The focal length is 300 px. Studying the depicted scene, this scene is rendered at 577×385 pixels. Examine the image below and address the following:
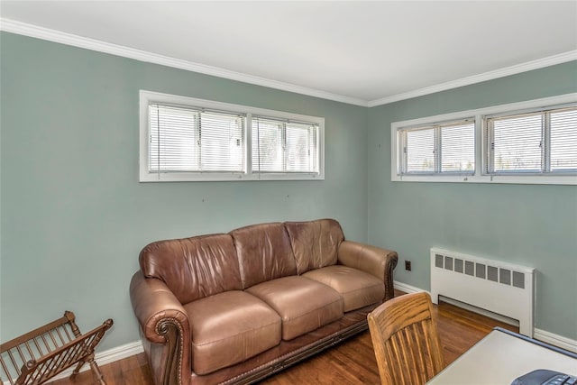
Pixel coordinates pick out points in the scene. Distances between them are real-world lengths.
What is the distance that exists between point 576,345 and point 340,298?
80.2 inches

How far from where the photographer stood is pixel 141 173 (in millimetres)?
2482

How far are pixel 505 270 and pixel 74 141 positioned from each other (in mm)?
3883

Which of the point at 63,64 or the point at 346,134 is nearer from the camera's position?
the point at 63,64

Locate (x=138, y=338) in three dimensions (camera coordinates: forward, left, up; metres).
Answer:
(2.50, 1.26, -1.22)

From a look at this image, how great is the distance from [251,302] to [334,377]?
0.81 m

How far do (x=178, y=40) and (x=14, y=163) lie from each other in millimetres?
1414

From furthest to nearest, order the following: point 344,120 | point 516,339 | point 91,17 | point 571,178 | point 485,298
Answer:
point 344,120, point 485,298, point 571,178, point 91,17, point 516,339

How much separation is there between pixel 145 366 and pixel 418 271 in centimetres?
302

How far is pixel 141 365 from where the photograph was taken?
7.61 ft

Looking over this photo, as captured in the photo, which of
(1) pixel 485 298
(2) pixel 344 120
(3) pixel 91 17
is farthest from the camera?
(2) pixel 344 120

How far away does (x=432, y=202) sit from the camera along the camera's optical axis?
348 cm

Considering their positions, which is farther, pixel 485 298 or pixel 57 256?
pixel 485 298

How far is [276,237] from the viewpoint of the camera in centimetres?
301

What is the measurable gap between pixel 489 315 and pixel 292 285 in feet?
6.94

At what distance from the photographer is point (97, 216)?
2.31 metres

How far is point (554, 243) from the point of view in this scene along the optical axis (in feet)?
8.63

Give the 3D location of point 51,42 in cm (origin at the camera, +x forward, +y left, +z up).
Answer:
(213, 169, 107)

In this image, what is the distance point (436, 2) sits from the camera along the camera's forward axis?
1.76 m

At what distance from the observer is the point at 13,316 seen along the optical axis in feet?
6.67

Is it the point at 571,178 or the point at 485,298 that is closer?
the point at 571,178

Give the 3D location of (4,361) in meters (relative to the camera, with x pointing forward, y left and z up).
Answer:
(2.02, 1.92, -1.14)

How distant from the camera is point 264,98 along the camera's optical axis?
10.4 feet
